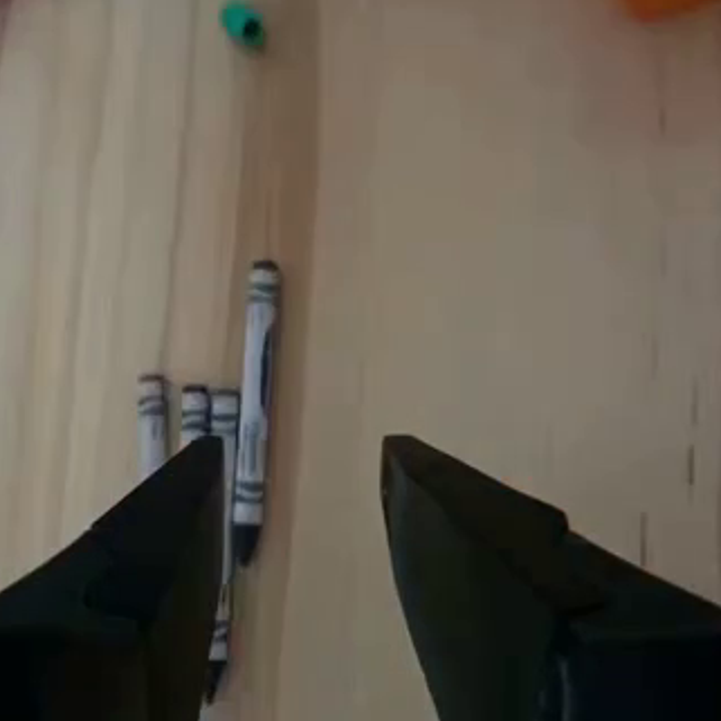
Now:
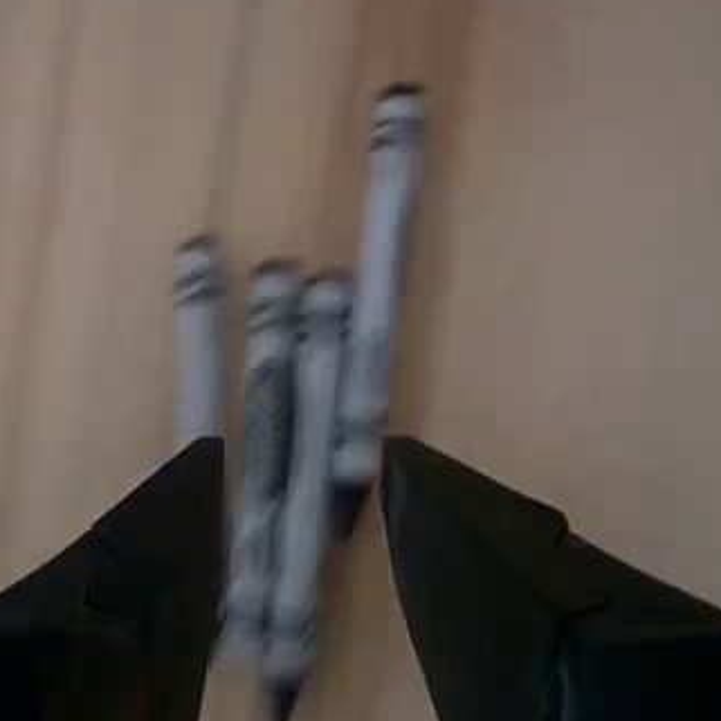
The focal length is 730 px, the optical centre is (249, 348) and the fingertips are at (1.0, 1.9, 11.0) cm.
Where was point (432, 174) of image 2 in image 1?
[286, 326]
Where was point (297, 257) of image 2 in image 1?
[208, 383]
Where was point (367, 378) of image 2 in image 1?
[249, 455]
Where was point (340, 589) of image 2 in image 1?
[246, 602]
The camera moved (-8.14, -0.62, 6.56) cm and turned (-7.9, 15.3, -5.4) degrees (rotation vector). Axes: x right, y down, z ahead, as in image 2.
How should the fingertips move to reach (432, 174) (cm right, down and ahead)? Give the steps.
Match in image 1: (286, 326)
Lens distortion: small
Corrected for the turn = (286, 326) rotated by (7.9, -15.3, 5.4) degrees = (95, 216)
Shift in x = 95 - 432 = -337 px
Pixels from centre = 95 - 249 = -154 px
Depth = (focal length * move right - pixels from centre * move ahead) / shift = (730 * (-8.14) - (-154) * 6.56) / (-337) = (-5942.2 - (-1010.24)) / (-337) = -4931.96 / (-337) = 14.6 cm
Right of the camera = (x - centre x) * depth / focal length = (432 - 249) * 14.6 / 730 = 3.7 cm
Down from the camera = (y - centre y) * depth / focal length = (174 - 348) * 14.6 / 730 = -3.5 cm
From the fingertips = (right, down, depth) - fingertips = (3.7, -3.5, 14.6) - (1.0, 1.9, 11.0) = (2.7, -5.4, 3.6) cm
Would closing now pinch that exact spot? no
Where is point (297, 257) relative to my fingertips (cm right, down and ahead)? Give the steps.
Match in image 1: (208, 383)
Lens distortion: small
Corrected for the turn = (208, 383) rotated by (7.9, -15.3, 5.4) degrees = (6, 267)
Shift in x = 6 - 297 = -291 px
Pixels from centre = 6 - 249 = -243 px
Depth = (focal length * move right - pixels from centre * move ahead) / shift = (730 * (-8.14) - (-243) * 6.56) / (-291) = (-5942.2 - (-1594.08)) / (-291) = -4348.12 / (-291) = 14.9 cm
Right of the camera = (x - centre x) * depth / focal length = (297 - 249) * 14.9 / 730 = 1.0 cm
Down from the camera = (y - centre y) * depth / focal length = (257 - 348) * 14.9 / 730 = -1.9 cm
From the fingertips = (right, down, depth) - fingertips = (1.0, -1.9, 14.9) - (1.0, 1.9, 11.0) = (0.0, -3.8, 3.9) cm
Would closing now pinch that exact spot? no
